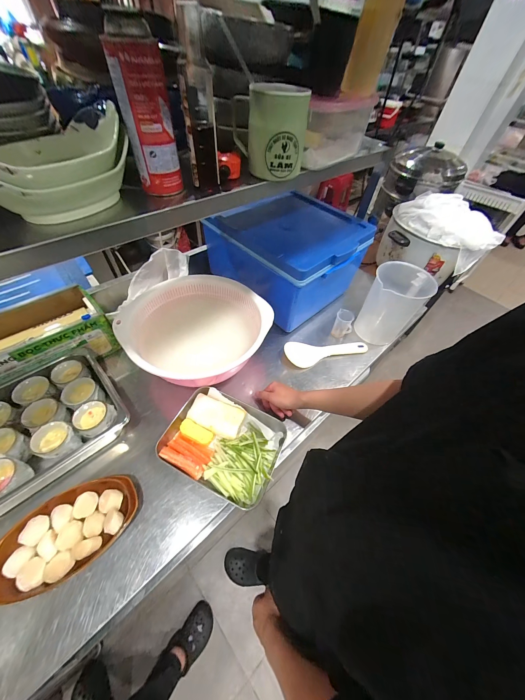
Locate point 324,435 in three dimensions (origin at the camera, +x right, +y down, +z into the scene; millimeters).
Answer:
(354, 495, 1420)

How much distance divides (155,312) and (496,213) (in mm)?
2647

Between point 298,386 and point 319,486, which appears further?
point 298,386

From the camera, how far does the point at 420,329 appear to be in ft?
7.252

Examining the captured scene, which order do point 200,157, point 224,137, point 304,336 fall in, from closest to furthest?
1. point 200,157
2. point 224,137
3. point 304,336

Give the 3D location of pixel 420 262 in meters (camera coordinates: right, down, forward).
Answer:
(0.652, -0.360, 1.015)

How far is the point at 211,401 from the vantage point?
0.614m

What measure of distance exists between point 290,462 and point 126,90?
1.507 meters

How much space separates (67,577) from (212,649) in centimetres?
93.2

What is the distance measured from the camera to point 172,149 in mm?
370

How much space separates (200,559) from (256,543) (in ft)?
0.858

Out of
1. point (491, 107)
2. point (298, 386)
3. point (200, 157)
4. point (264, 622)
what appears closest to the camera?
point (200, 157)

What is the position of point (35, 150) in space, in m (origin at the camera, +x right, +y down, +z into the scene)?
(-0.322, -0.283, 0.350)

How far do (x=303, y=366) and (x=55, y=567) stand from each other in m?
0.658

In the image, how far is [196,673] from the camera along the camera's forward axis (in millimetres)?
900

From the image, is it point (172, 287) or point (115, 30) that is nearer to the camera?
point (115, 30)

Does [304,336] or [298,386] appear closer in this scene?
[298,386]

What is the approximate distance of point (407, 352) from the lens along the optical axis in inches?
84.55

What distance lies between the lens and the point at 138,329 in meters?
0.636

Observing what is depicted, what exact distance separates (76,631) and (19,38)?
272.1cm

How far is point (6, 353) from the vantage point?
546 mm

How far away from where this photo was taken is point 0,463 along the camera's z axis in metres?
0.487

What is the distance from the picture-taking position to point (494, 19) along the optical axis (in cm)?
125.8
